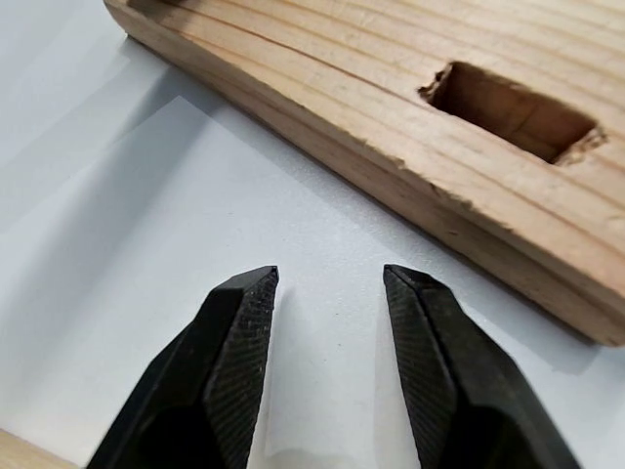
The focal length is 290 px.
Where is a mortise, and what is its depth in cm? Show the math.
Location: (537, 122)
Edge pixels: (436, 74), (589, 149)
Size in pixels = √((589 - 436)² + (149 - 74)²) = 170 px
True size ≈ 4.8 cm
Distance = focal length × true size / size in pixels = 290 × 4.8 / 170 = 8.2 cm
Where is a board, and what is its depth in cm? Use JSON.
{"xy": [502, 114], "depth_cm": 9.6}
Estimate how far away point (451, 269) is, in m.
0.105
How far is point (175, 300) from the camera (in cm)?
12.3
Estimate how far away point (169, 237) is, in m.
0.133
